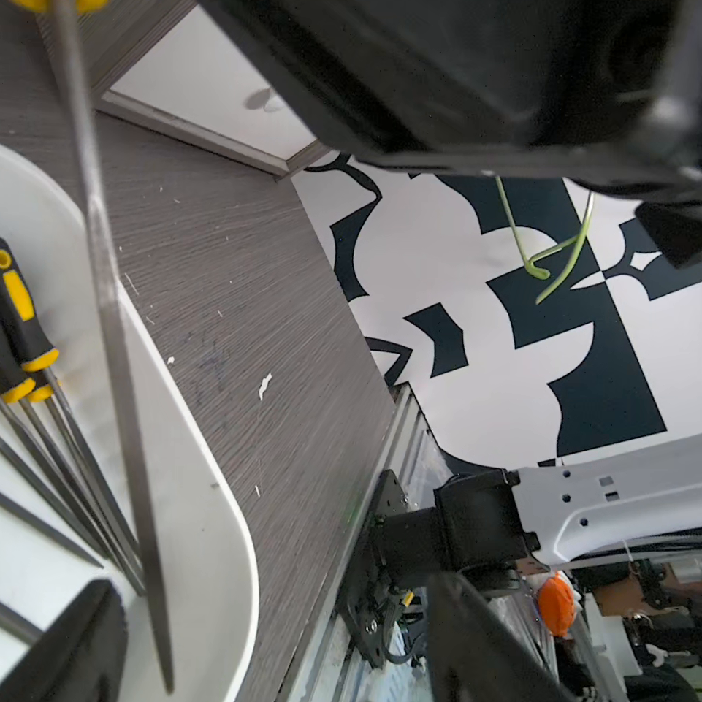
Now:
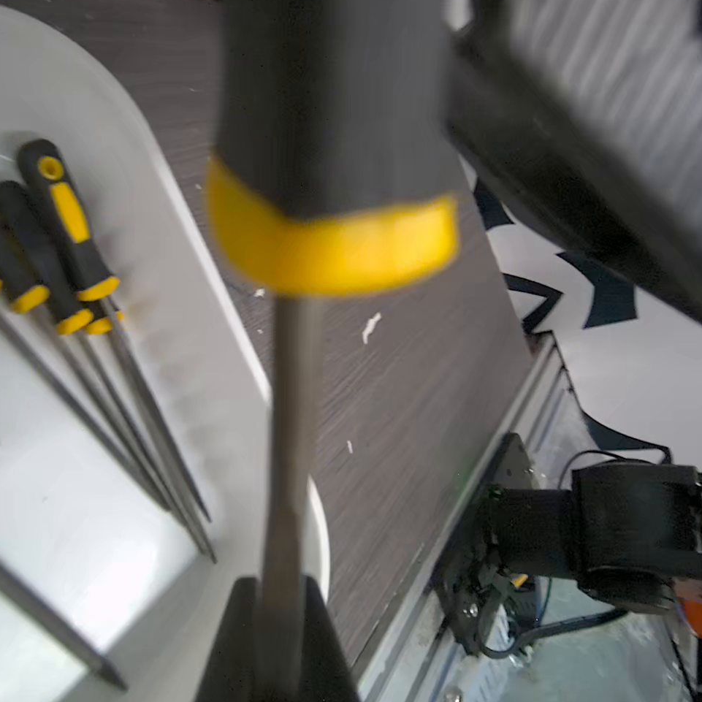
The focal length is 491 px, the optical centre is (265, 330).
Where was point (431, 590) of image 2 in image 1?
[337, 614]
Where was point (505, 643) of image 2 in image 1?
[403, 650]
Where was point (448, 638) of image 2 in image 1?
[356, 657]
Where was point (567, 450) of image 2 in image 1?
[432, 481]
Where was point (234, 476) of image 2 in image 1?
[168, 517]
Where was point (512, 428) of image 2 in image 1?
[386, 466]
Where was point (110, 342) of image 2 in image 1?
[51, 407]
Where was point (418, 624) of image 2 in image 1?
[329, 647]
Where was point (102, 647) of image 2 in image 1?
hidden
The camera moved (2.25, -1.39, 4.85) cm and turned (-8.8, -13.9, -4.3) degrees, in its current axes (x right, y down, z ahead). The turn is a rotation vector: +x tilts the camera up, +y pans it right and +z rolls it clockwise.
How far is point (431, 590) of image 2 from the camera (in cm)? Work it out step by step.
Same point in image 1: (337, 614)
Lens distortion: small, but non-square pixels can throw off triangulation
Depth ≈ 35.4 cm
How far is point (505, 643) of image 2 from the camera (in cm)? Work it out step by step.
Same point in image 1: (403, 650)
Lens distortion: small, but non-square pixels can throw off triangulation
Depth ≈ 37.9 cm
